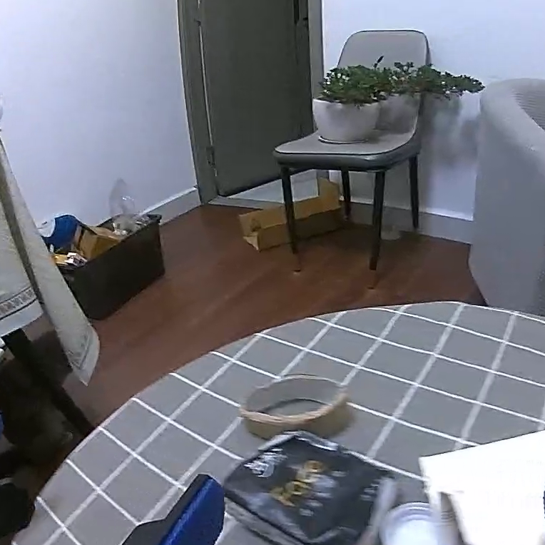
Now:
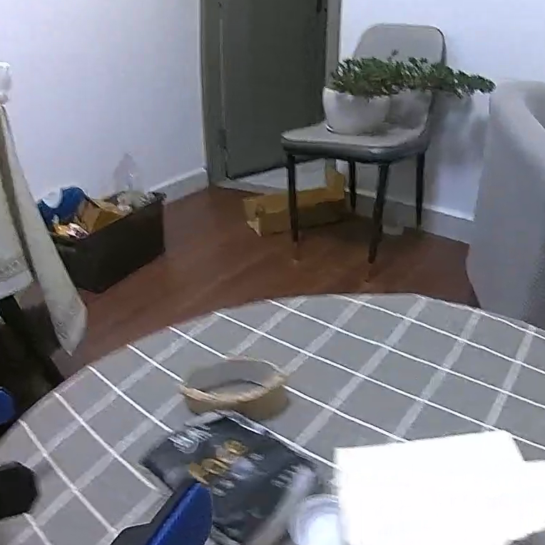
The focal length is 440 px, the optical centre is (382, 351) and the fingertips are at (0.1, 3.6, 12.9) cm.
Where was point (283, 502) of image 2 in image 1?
[374, 515]
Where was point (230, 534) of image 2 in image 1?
out of view
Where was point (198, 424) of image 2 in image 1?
[270, 447]
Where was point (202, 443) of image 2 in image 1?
[279, 465]
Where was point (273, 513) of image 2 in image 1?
[367, 528]
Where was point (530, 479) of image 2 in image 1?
out of view
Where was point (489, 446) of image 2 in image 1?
out of view
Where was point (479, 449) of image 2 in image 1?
out of view
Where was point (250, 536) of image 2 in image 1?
out of view
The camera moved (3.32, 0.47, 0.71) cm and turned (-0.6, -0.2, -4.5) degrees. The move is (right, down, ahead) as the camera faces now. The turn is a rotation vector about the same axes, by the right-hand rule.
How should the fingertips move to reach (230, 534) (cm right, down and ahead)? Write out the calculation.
Same point in image 1: out of view, so can't triangulate
Estimated depth ≈ 15.9 cm
Right of the camera ≈ -6.2 cm
Down from the camera ≈ 7.4 cm
From the fingertips = (right, down, depth) - fingertips = (-6.2, 7.4, 15.9) - (0.1, 3.6, 12.9) = (-6.3, 3.8, 3.0) cm
If I closed now, would that point be between the fingertips? no
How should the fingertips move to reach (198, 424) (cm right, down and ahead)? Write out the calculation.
Same point in image 1: (270, 447)
Lens distortion: too large to triangulate
Estimated depth ≈ 20.4 cm
Right of the camera ≈ -9.2 cm
Down from the camera ≈ 3.6 cm
From the fingertips = (right, down, depth) - fingertips = (-9.2, 3.6, 20.4) - (0.1, 3.6, 12.9) = (-9.3, 0.0, 7.5) cm
If I closed now, would that point be between the fingertips? no
